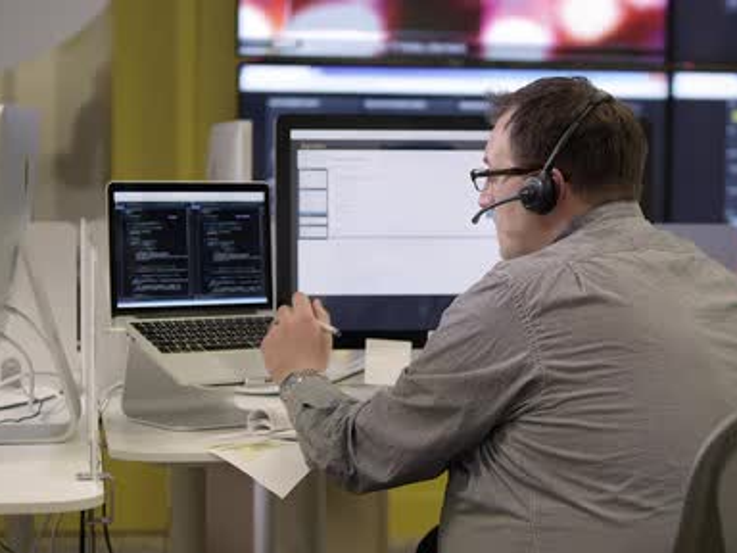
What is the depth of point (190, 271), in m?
2.475
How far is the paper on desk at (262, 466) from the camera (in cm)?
216.2
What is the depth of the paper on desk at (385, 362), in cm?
268.8
